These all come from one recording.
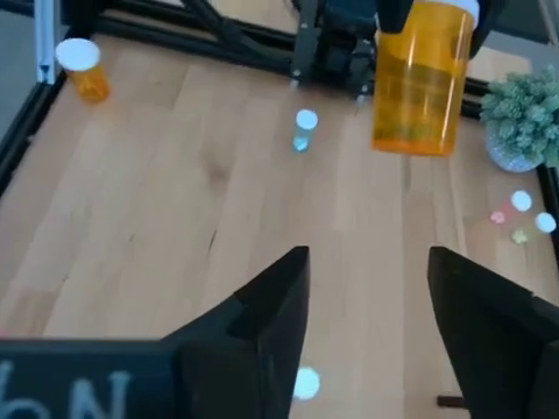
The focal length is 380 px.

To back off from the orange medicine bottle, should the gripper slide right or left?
Left.
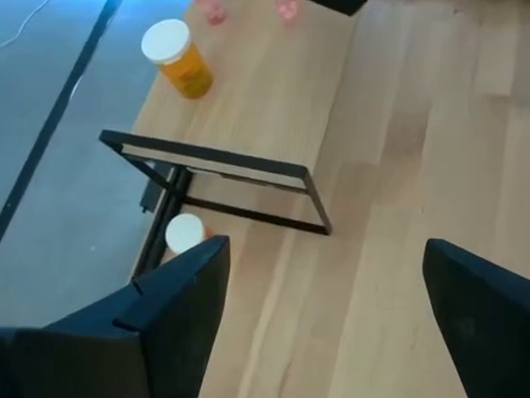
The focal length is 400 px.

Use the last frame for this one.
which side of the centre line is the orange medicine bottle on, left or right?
Left.
